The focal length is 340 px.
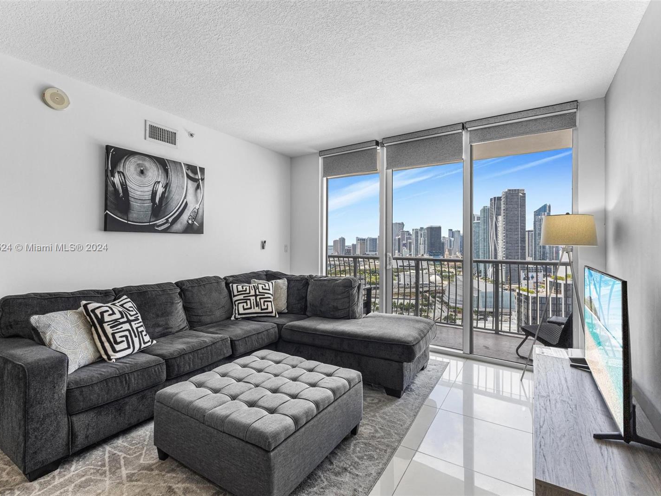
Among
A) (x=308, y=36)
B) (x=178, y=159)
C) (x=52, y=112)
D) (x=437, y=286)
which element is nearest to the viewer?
(x=308, y=36)

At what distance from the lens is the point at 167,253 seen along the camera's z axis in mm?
3415

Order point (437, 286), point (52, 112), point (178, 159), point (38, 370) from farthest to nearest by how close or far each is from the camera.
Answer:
point (437, 286), point (178, 159), point (52, 112), point (38, 370)

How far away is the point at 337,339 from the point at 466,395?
115 centimetres

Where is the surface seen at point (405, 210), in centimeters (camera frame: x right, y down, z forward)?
(94, -47, 424)

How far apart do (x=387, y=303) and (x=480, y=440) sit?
2.20 m

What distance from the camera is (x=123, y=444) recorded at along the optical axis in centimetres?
208

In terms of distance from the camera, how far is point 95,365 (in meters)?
2.11

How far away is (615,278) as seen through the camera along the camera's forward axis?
4.49 feet

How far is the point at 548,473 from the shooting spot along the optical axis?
1.14 metres

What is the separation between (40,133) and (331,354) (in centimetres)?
288

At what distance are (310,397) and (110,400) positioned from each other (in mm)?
1242

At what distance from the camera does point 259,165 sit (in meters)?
4.54

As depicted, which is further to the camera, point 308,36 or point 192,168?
point 192,168

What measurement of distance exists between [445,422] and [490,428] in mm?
285

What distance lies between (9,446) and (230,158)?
3.18 metres

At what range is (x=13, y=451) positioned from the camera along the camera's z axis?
180cm

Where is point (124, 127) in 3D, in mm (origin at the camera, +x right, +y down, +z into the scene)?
(-1852, -1085, 3048)

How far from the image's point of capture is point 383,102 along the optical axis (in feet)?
10.2

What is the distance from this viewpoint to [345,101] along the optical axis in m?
3.10

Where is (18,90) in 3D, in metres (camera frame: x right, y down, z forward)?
(-2.22, -1.12, 2.41)

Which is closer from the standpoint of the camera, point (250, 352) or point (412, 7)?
point (412, 7)

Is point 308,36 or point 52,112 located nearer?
point 308,36
